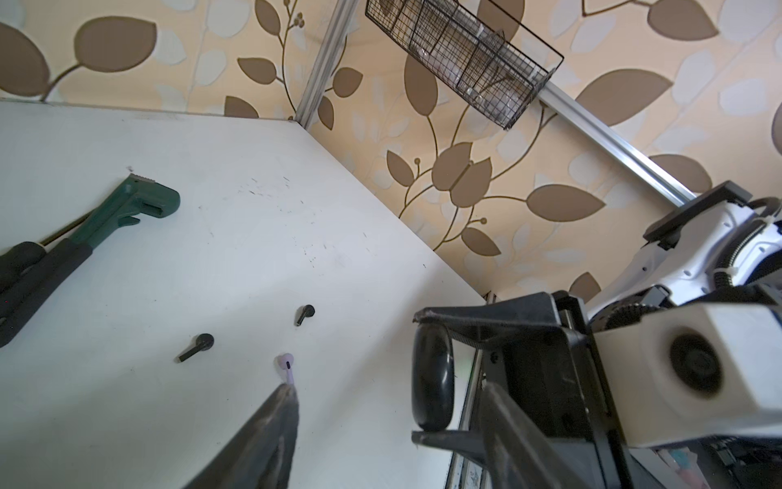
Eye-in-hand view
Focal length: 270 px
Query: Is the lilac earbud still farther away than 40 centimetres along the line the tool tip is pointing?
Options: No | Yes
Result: No
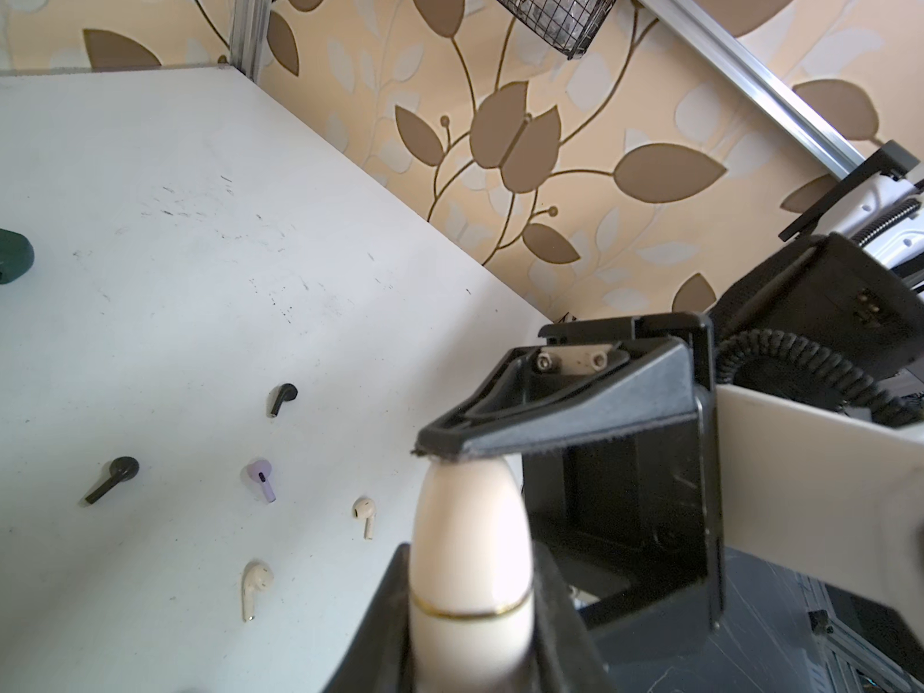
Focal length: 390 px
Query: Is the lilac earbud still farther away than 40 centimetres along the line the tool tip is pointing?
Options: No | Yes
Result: No
